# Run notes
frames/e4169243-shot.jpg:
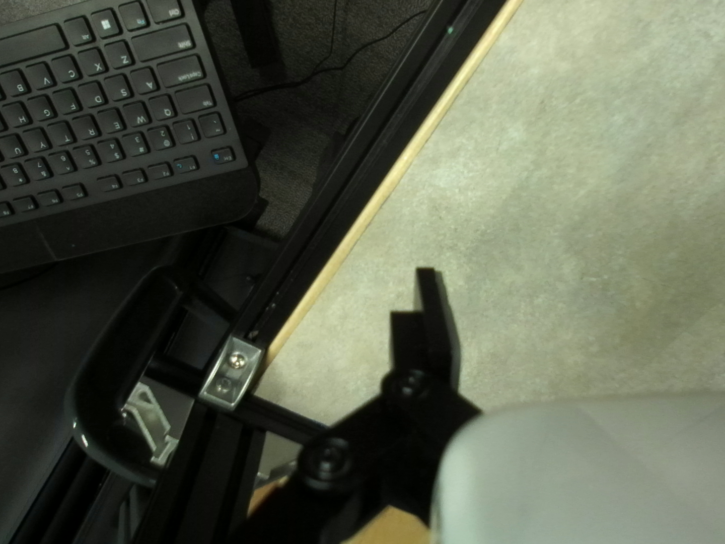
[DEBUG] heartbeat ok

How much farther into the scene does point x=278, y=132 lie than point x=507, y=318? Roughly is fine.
85 cm
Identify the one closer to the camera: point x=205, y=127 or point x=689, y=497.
Point x=689, y=497
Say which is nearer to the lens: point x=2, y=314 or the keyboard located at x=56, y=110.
The keyboard located at x=56, y=110
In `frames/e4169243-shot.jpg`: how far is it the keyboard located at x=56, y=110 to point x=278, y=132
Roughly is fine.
77 cm
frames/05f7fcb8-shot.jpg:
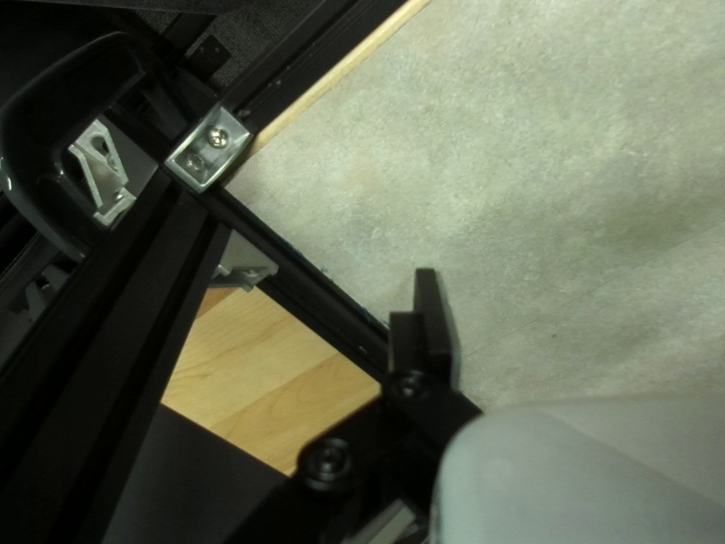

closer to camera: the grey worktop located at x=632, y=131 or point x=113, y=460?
Point x=113, y=460
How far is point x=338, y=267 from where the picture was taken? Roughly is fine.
28 cm
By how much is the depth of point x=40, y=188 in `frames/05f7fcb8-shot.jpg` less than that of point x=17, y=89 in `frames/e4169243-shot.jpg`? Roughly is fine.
14 cm
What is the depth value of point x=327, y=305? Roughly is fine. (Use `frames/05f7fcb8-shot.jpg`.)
28 cm
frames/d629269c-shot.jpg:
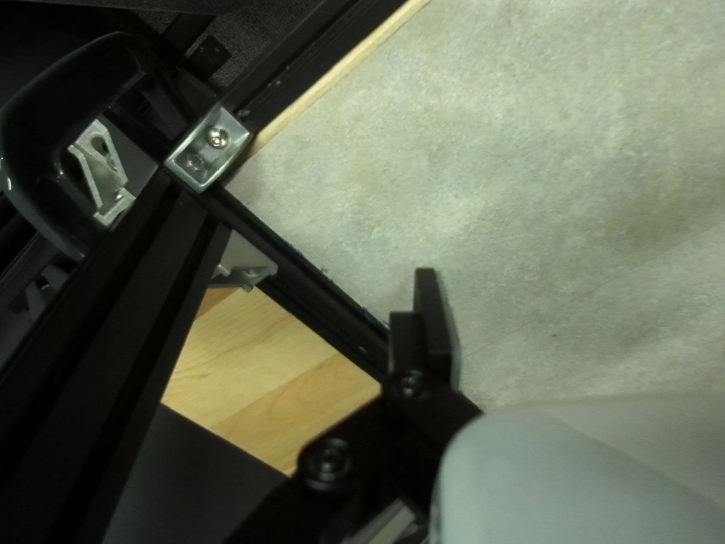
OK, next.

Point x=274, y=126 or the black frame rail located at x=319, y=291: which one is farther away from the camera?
The black frame rail located at x=319, y=291
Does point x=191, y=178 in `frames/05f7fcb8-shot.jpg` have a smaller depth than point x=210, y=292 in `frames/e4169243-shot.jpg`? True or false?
True
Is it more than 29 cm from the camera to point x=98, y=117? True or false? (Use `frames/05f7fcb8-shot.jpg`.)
False
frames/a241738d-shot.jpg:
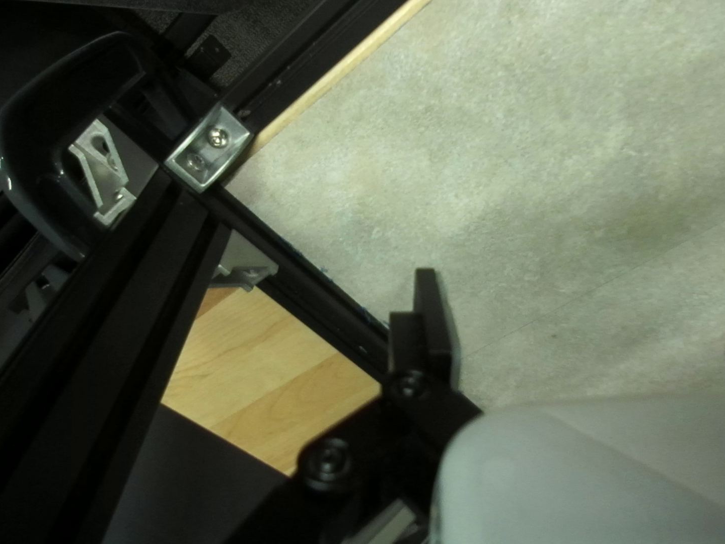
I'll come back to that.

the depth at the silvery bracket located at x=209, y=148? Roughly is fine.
23 cm
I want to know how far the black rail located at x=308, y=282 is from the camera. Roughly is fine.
27 cm
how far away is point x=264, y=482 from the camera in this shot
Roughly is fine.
62 cm
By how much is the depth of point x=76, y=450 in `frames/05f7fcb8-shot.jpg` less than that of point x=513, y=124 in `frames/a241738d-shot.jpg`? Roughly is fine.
9 cm
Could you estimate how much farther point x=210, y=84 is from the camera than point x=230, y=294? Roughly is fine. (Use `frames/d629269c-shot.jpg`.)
81 cm
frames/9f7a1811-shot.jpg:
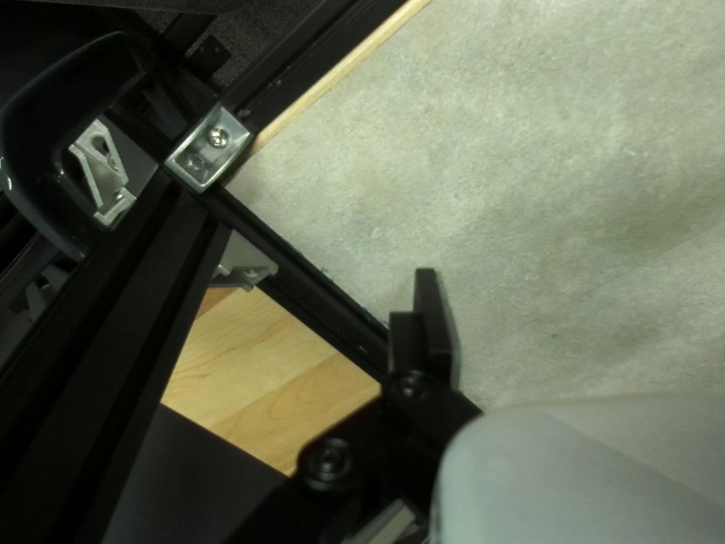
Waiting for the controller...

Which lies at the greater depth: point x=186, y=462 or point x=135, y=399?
Point x=186, y=462
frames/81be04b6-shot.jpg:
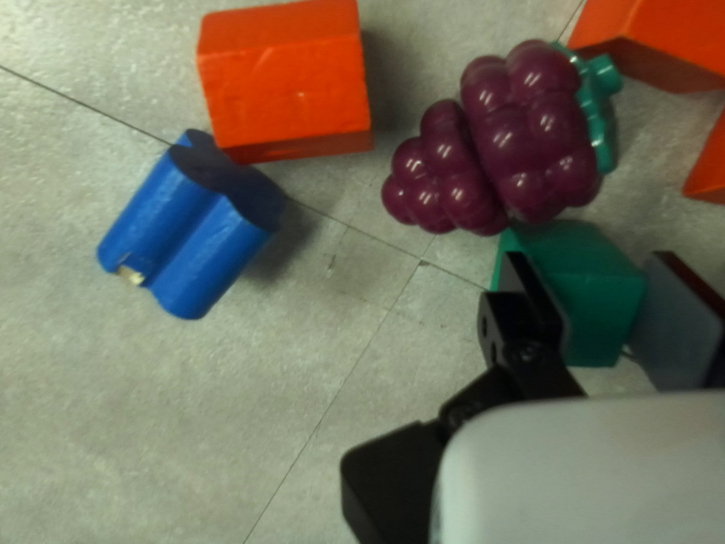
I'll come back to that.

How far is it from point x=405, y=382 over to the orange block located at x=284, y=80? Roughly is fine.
14 cm
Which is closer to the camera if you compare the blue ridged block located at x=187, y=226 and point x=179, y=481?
The blue ridged block located at x=187, y=226
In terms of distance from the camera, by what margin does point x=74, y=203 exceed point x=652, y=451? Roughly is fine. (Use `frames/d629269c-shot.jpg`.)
17 cm
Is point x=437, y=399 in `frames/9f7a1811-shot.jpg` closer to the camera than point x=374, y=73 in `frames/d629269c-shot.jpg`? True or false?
True
